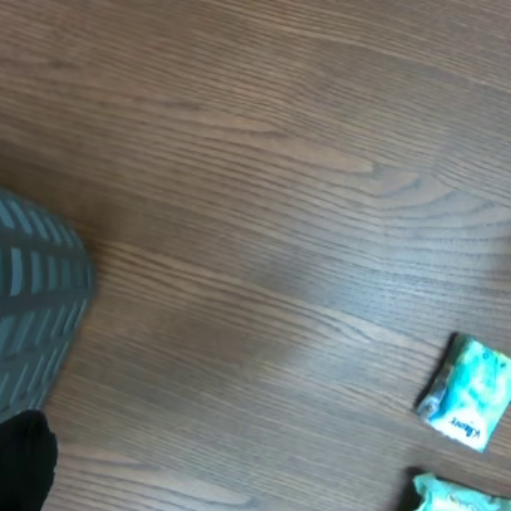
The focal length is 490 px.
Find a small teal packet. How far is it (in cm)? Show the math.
Location: (474, 386)
Opposite edges: (447, 436), (492, 350)
Span in the image = √((492 − 447)² + (436 − 350)²) = 97 px
Real span ≈ 7.1 cm
Depth = focal length × real span ÷ span in the image = 490 × 7.1 ÷ 97 = 35.9 cm
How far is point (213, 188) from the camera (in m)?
0.39
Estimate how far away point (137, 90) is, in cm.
38.5
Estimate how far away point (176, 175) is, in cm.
38.5
